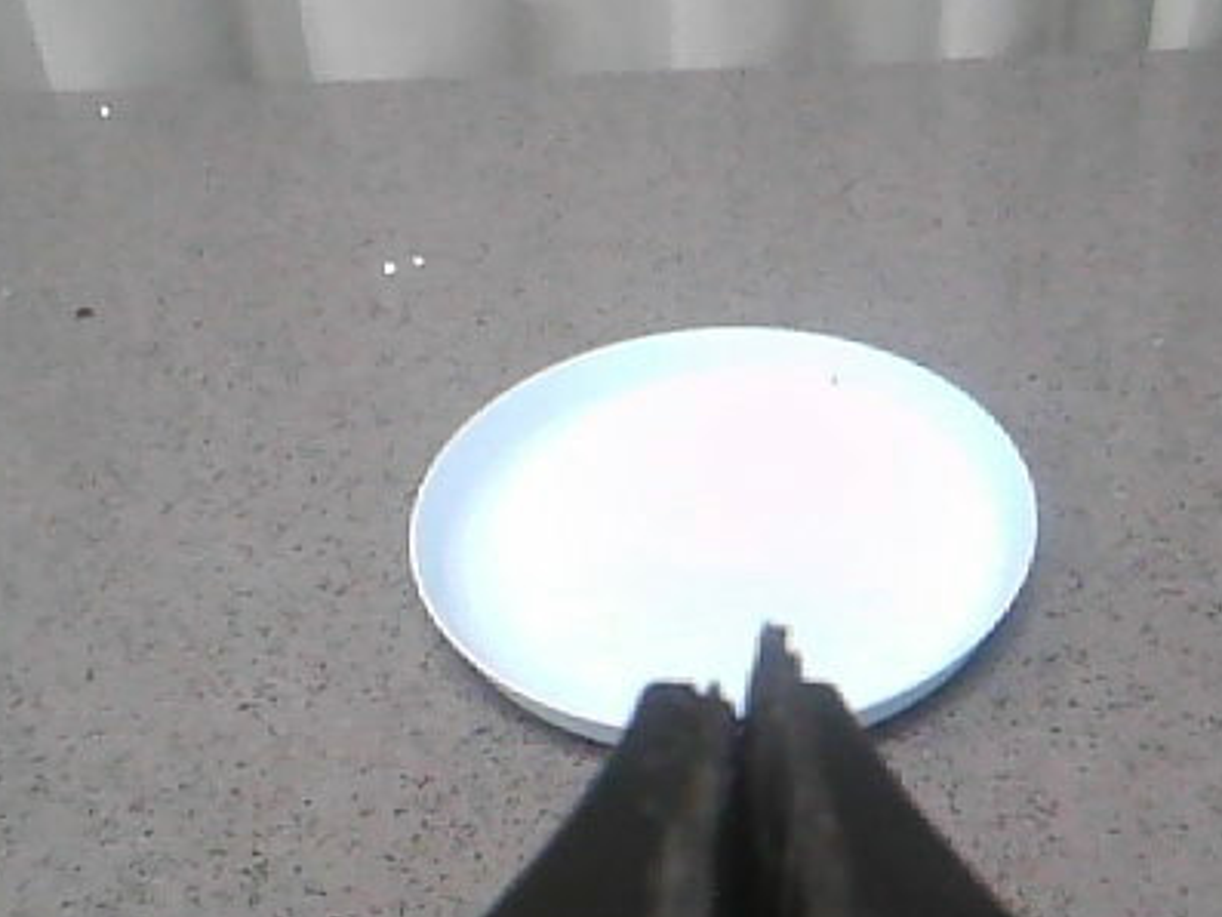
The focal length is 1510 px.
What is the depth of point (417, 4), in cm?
72.7
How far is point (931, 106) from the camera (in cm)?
70.7
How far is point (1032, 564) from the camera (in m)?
0.454
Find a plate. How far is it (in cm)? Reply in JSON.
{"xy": [666, 496], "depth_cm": 48.7}
